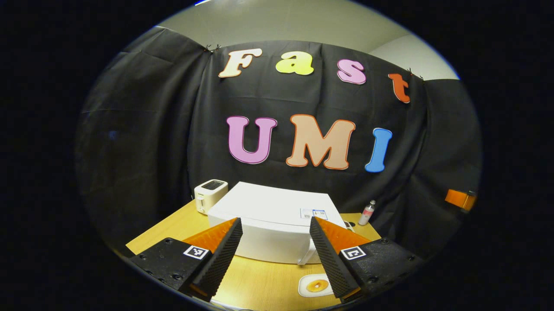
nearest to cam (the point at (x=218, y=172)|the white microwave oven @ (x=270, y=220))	The white microwave oven @ (x=270, y=220).
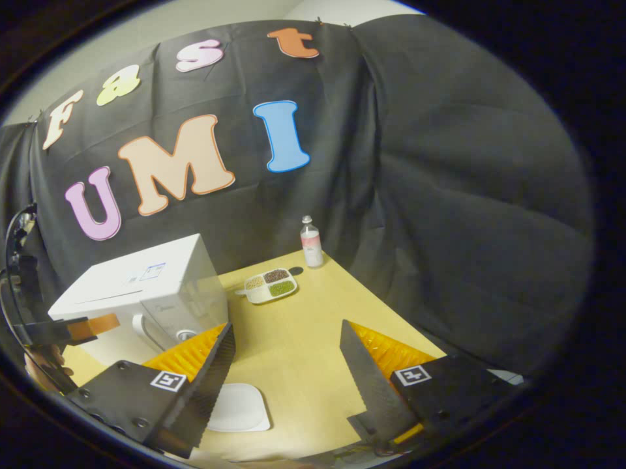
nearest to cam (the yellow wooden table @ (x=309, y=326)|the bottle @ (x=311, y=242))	The yellow wooden table.
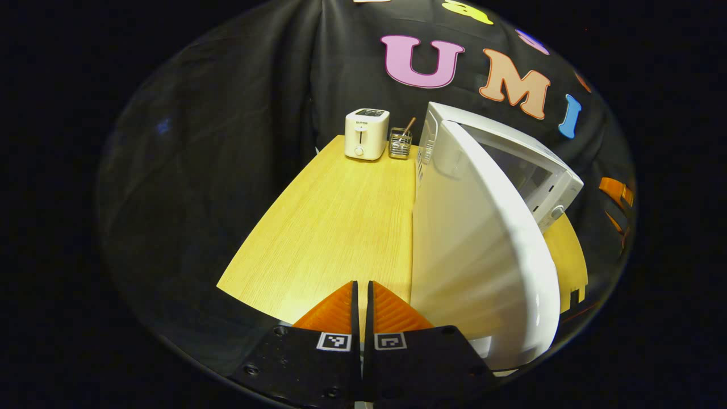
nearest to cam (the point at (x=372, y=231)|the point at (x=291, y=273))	The point at (x=291, y=273).
